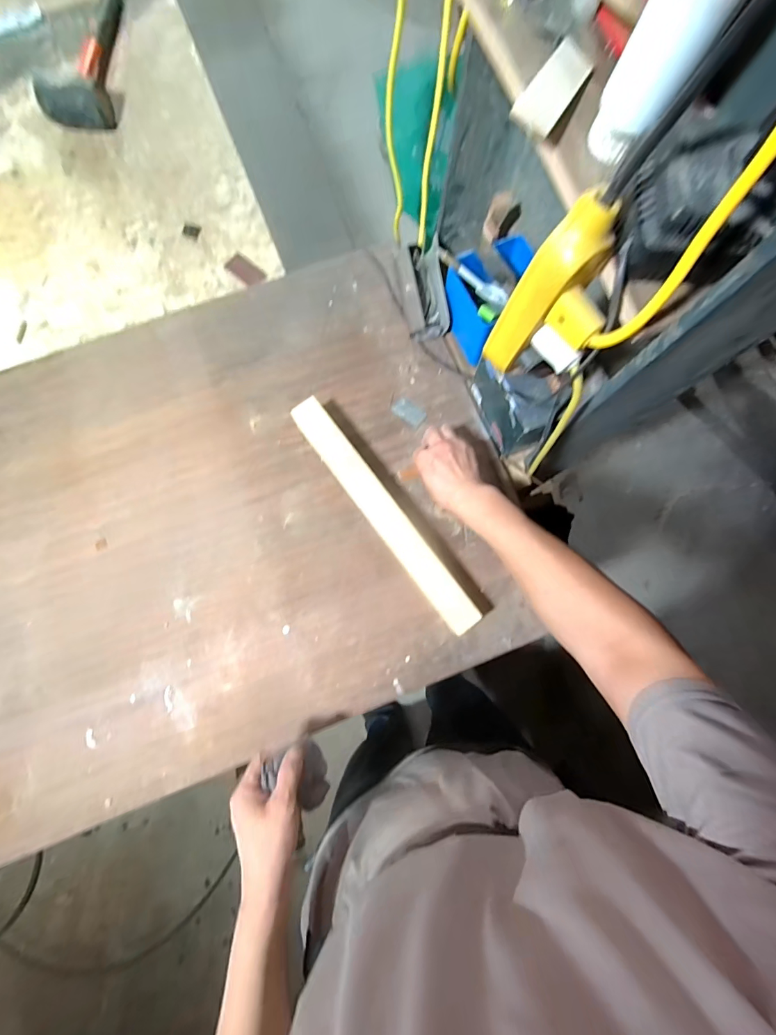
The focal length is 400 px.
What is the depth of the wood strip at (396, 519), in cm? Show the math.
Edge pixels: (304, 399), (475, 626)
True size ≈ 40.8 cm
Size in the image = sqrt((475 - 304)^2 + (626 - 399)^2) = 284 px
Depth = focal length * true size / size in the image = 400 * 40.8 / 284 = 57.5 cm
